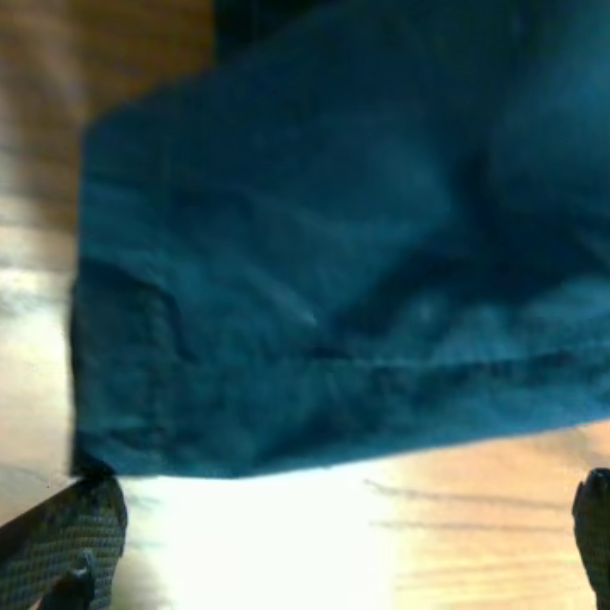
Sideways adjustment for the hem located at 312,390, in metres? Roughly 0.010 metres to the left for the hem located at 312,390.
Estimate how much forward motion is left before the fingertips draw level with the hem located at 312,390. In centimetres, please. The hem located at 312,390 is 5.7 centimetres ahead.
